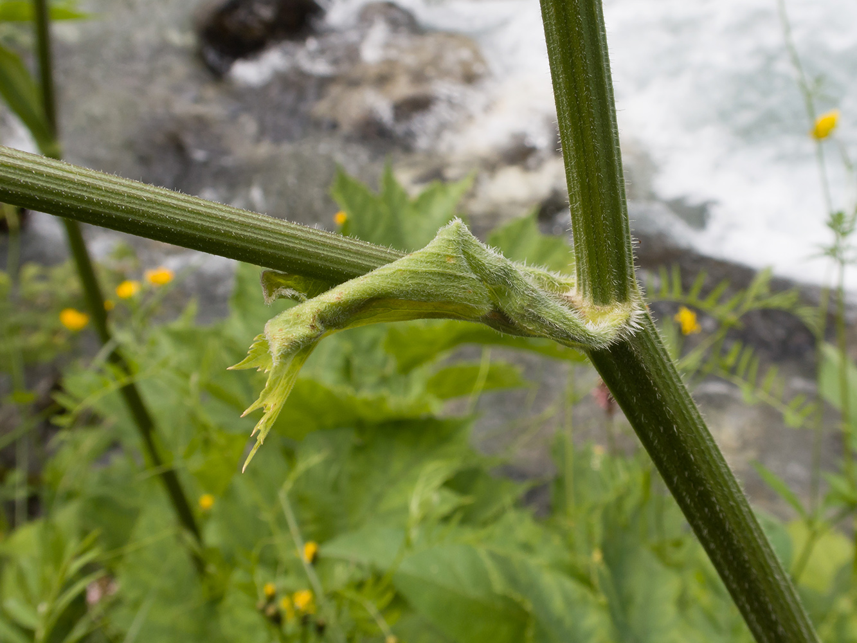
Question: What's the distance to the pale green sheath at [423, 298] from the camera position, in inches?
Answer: Its depth is about 6.8 in.

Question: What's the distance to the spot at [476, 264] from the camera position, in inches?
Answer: Its depth is about 6.9 in.

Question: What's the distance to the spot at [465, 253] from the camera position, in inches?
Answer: Its depth is about 6.9 in.

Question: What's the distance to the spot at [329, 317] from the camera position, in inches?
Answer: Its depth is about 6.6 in.

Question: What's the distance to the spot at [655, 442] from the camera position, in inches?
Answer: Its depth is about 7.4 in.

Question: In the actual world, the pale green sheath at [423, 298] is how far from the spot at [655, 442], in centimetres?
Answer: The distance is about 6.0 cm.

